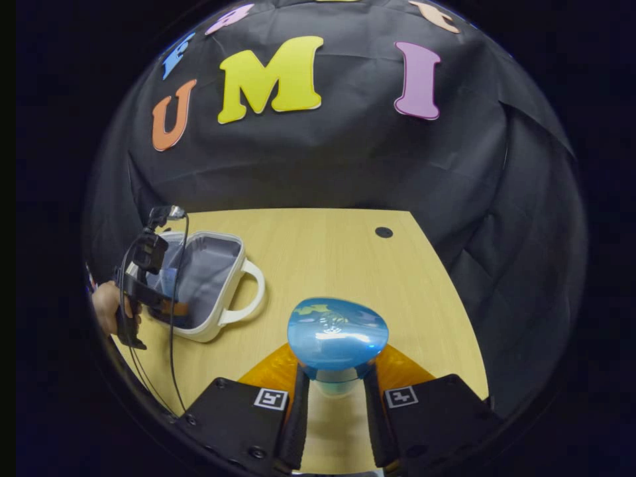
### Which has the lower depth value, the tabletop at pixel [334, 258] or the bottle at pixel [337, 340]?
The bottle, it seems.

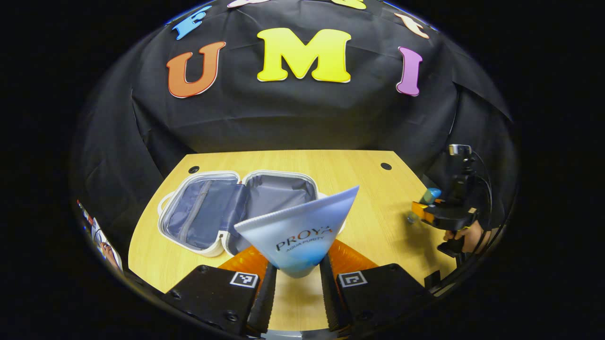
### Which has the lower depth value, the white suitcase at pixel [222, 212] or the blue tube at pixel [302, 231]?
The blue tube, it seems.

